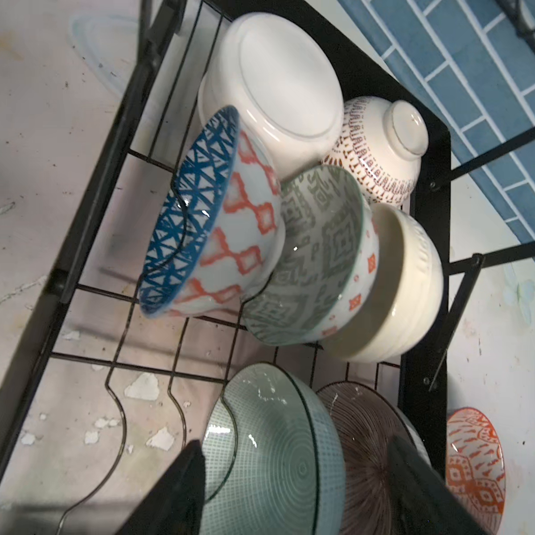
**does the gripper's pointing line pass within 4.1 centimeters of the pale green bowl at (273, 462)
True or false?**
False

